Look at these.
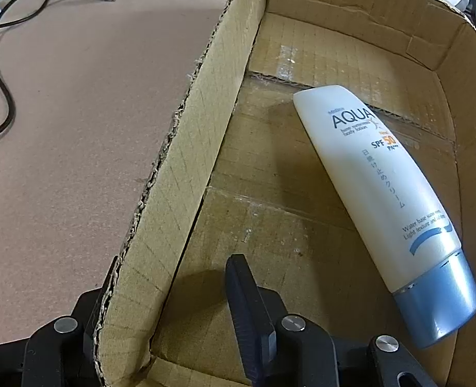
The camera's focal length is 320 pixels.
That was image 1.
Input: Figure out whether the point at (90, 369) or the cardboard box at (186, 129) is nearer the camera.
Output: point at (90, 369)
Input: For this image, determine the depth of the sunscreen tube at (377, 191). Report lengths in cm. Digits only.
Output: 12.8
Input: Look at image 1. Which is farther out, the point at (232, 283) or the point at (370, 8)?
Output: point at (370, 8)
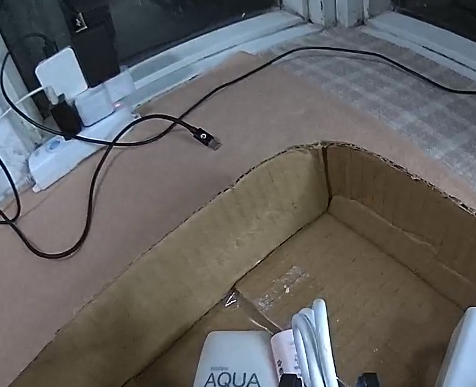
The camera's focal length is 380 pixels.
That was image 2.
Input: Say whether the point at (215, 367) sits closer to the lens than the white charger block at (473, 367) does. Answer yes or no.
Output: No
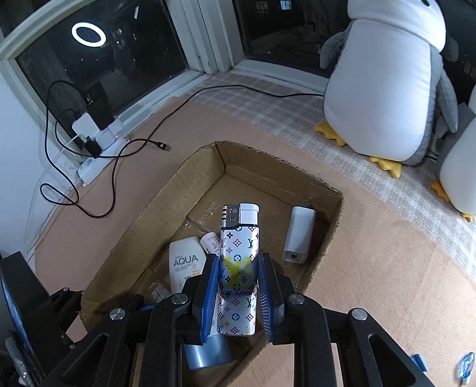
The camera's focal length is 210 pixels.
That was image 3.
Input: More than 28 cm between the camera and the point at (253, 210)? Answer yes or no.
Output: No
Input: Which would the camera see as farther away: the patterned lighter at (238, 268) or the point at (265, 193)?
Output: point at (265, 193)
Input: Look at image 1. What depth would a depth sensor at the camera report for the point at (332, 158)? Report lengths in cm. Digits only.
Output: 13.8
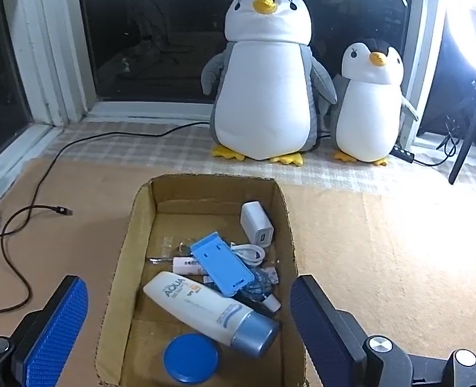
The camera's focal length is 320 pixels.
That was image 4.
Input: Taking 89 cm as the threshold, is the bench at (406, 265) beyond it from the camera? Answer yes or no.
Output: No
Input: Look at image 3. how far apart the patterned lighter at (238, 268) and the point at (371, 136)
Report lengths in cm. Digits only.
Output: 23.9
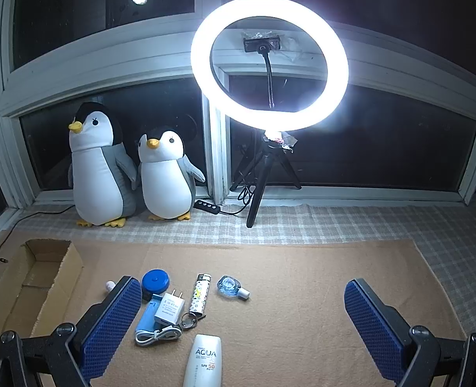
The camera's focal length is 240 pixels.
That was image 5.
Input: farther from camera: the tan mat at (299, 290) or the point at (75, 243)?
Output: point at (75, 243)
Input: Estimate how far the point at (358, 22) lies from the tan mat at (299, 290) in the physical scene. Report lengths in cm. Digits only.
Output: 57.5
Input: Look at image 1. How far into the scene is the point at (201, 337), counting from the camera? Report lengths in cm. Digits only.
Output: 11.9
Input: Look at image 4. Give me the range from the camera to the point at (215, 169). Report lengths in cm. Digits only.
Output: 52.0
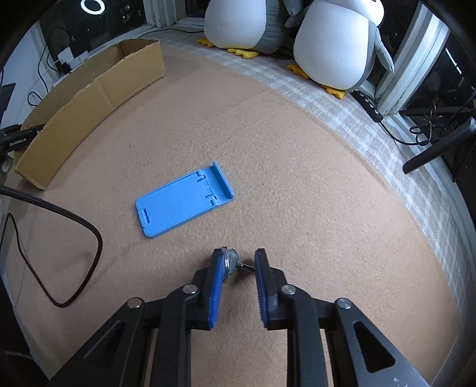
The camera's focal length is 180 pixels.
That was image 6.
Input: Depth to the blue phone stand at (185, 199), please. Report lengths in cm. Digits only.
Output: 14.1
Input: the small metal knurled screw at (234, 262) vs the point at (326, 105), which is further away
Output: point at (326, 105)
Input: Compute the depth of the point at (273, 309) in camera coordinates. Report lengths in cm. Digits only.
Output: 6.8
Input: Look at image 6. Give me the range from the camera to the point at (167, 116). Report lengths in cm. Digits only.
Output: 17.9
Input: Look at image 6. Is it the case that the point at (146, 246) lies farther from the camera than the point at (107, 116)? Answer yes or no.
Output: No
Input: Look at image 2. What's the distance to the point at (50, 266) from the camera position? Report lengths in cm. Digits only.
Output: 29.0
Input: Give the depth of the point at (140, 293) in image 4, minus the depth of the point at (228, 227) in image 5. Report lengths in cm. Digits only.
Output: -20.1
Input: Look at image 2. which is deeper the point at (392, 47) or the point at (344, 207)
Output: point at (392, 47)
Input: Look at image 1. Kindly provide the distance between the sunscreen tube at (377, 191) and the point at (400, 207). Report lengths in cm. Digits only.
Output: 1.3
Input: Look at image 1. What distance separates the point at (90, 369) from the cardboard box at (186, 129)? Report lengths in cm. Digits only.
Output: 7.5
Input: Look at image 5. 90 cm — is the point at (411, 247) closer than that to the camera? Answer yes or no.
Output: Yes
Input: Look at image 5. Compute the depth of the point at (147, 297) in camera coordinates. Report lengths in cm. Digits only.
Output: 36.0
